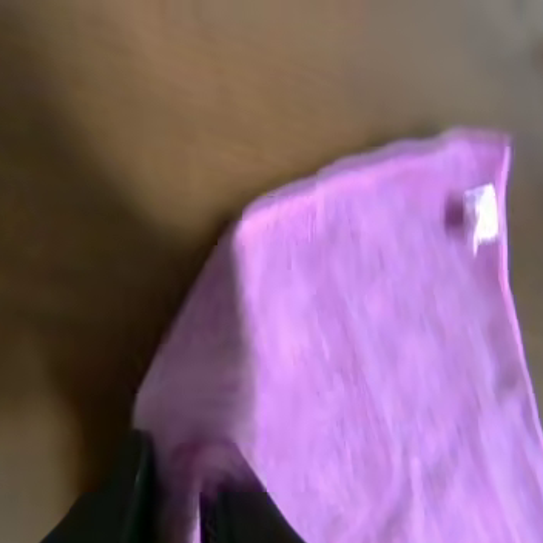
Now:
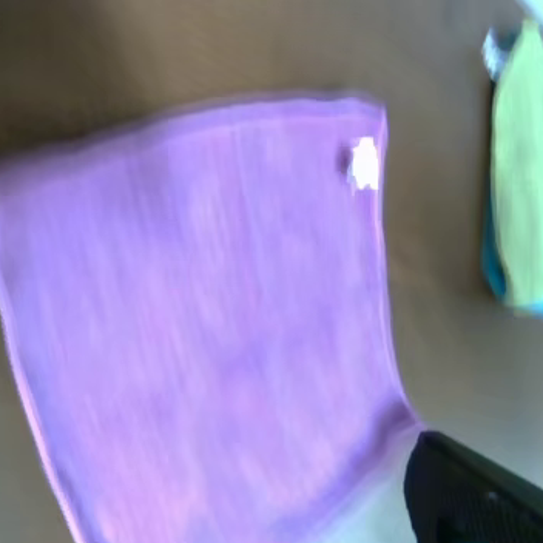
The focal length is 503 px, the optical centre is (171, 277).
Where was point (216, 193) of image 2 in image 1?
[309, 304]
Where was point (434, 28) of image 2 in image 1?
[511, 26]
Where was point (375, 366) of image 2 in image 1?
[533, 477]
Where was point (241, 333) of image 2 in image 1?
[372, 498]
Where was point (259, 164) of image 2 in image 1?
[355, 246]
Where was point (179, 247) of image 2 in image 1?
[273, 401]
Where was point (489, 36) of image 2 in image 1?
out of view
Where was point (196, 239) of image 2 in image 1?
[293, 381]
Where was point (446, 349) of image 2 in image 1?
out of view
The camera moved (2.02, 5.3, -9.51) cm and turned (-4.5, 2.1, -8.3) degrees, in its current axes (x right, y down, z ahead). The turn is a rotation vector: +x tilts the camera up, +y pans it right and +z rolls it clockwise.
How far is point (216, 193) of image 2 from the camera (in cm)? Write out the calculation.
Same point in image 1: (309, 304)
Lens distortion: small
Corrected for the turn = (309, 304) rotated by (4.5, -2.1, 8.3) degrees = (287, 283)
Parallax in y = 283 − 193 = 90 px
Pixels from centre = 283 − 277 = 6 px
Depth = (focal length × move down − pixels from centre × move ahead) ÷ parallax = (503 × 5.3 − 6 × (-9.51)) ÷ 90 = (2665.9 − (-57.06)) ÷ 90 = 2722.96 ÷ 90 = 30.3 cm
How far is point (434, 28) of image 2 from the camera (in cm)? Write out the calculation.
Same point in image 1: (511, 26)
Lens distortion: small
Corrected for the turn = (511, 26) rotated by (4.5, -2.1, 8.3) degrees = (533, 34)
Parallax in x = 533 − 434 = 99 px
Pixels from centre = 533 − 171 = 362 px
Depth = (focal length × move right − pixels from centre × move ahead) ÷ parallax = (503 × 2.02 − 362 × (-9.51)) ÷ 99 = (1016.06 − (-3442.62)) ÷ 99 = 4458.68 ÷ 99 = 45.0 cm
